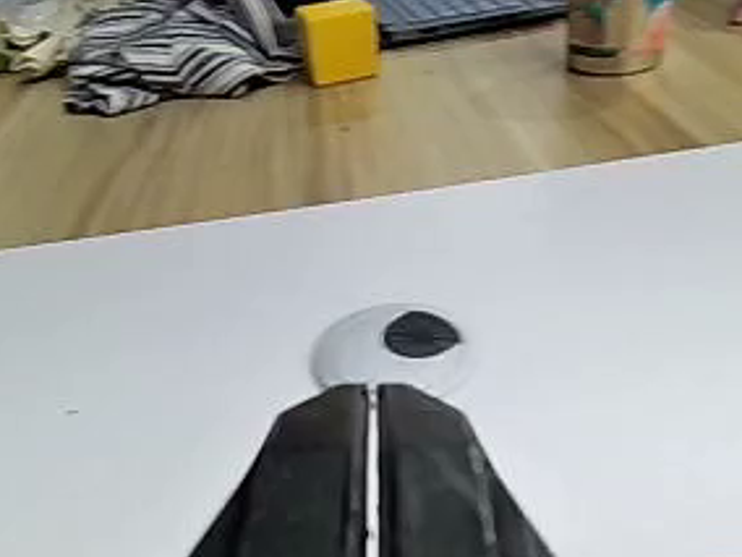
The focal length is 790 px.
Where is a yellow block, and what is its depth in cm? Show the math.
Position in the image: (338, 32)
Edges: (333, 0), (346, 80)
Span in pixels = √((346 - 333)² + (80 - 0)²) = 81 px
True span ≈ 5.4 cm
Distance = focal length · true span / span in pixels = 790 · 5.4 / 81 = 52.7 cm
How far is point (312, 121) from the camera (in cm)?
49.9
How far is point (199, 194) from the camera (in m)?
0.428
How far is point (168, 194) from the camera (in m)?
0.432
